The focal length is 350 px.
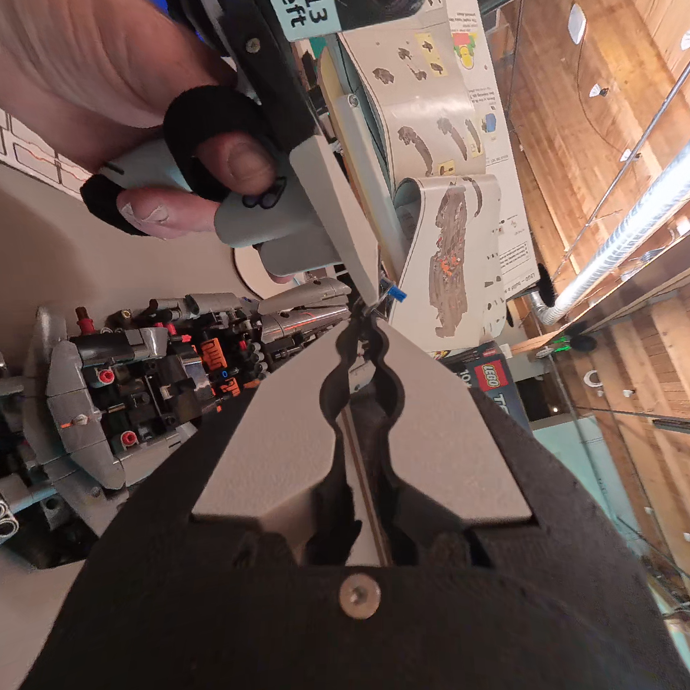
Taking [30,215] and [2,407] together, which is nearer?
[2,407]

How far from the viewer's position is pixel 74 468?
15.3cm

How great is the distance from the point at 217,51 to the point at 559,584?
9.07 inches

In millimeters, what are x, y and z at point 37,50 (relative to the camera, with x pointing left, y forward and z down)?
(115, 142, -110)

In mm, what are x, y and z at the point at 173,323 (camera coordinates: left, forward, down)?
(121, 258, -15)

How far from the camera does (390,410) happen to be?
10.2 cm

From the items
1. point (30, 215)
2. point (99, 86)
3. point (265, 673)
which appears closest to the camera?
point (265, 673)

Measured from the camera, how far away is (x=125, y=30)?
13.6cm

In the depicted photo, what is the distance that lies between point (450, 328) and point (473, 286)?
7.7 centimetres

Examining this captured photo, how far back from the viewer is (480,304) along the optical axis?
52.4 cm

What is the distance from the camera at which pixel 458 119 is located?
461mm

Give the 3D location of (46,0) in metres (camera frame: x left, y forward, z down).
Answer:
(0.104, 0.132, -0.120)

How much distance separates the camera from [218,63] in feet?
0.51

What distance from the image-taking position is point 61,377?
0.501 feet

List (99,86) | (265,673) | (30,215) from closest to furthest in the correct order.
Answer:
(265,673) < (99,86) < (30,215)

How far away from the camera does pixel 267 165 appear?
143 mm

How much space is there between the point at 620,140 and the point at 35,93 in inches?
215.54

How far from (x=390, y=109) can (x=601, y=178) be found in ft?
17.09

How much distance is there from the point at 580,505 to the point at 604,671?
2.8cm

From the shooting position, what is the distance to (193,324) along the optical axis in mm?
274

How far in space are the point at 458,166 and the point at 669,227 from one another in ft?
13.38

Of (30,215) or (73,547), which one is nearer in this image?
(73,547)
